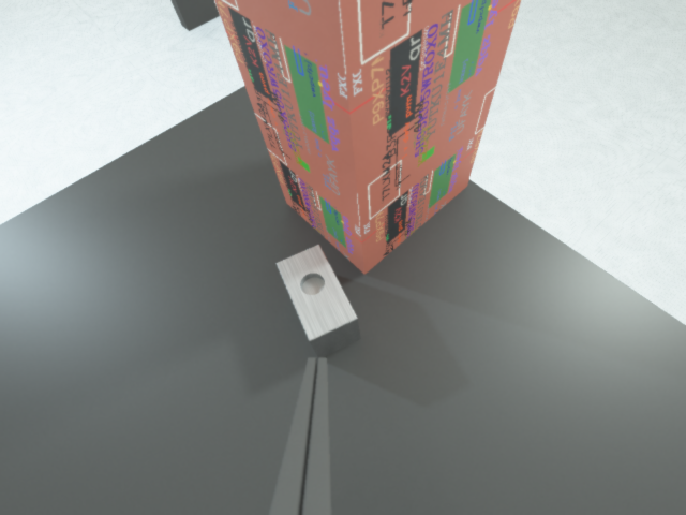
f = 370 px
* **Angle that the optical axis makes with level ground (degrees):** 59°
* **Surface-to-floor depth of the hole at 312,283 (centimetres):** 0.7 centimetres
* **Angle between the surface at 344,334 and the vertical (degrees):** 0°
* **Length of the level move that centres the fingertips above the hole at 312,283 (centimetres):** 8.5 centimetres
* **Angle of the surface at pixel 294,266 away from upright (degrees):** 90°
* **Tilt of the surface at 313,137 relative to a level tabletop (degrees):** 90°
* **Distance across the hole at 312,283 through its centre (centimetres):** 1.7 centimetres
